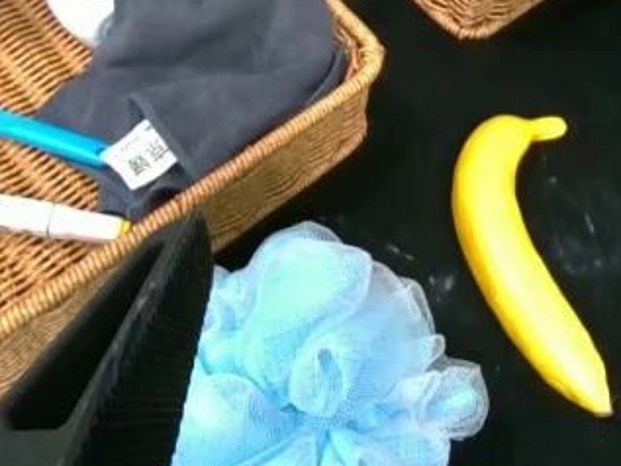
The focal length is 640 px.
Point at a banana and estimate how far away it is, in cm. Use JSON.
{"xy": [529, 304], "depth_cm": 33.1}
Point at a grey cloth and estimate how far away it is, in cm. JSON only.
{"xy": [216, 59], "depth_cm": 33.8}
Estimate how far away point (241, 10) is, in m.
0.327
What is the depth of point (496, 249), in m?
0.340
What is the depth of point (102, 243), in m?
0.319
